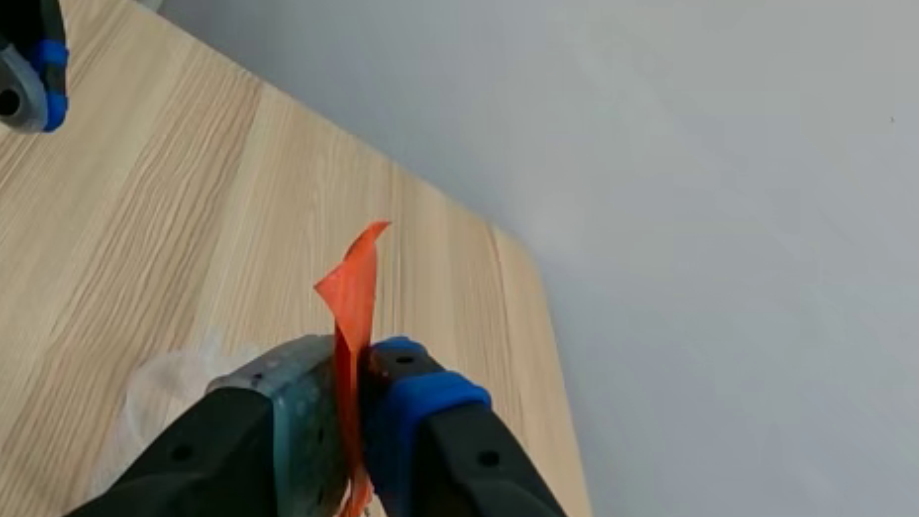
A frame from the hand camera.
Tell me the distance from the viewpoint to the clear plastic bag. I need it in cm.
50.0 cm
